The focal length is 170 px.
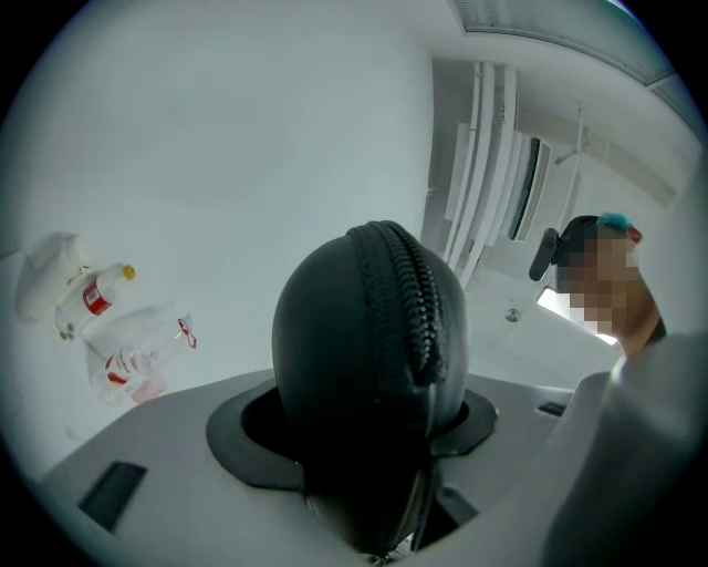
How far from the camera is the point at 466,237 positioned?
140.2 cm

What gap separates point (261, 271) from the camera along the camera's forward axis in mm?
465

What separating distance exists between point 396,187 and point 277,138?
74.2 cm

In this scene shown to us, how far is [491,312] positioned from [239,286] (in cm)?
294.8

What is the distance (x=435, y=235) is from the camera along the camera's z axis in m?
1.903

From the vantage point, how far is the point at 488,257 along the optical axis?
1.798m

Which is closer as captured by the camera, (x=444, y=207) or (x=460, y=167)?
(x=460, y=167)

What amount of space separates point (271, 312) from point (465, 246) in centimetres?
177.2

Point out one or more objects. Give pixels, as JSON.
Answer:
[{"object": "glasses case", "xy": [354, 367]}, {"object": "zipper", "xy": [415, 300]}]

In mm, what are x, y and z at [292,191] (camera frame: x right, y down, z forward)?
(-188, -270, 439)

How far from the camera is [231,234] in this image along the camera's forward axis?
0.355 metres

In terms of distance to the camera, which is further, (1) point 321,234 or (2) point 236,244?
(1) point 321,234

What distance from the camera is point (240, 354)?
0.493 metres

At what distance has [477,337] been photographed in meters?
2.398

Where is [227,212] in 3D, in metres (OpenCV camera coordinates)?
(-0.309, -0.169, 0.324)

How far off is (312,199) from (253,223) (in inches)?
8.22

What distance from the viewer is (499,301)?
6.372 ft

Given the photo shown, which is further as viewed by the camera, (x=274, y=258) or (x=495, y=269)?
(x=495, y=269)
